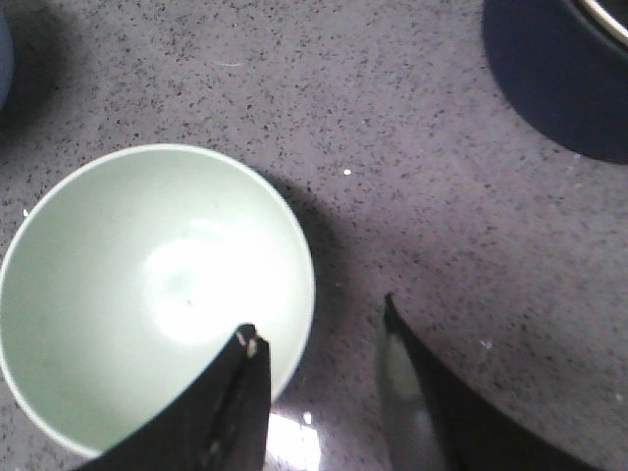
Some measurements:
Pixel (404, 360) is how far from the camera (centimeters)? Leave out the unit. 9.1
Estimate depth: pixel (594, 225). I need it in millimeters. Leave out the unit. 247
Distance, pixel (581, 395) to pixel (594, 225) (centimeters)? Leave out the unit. 8.4
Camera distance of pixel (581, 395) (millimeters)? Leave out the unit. 230
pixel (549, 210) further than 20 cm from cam yes
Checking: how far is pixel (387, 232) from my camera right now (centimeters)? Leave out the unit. 25.2
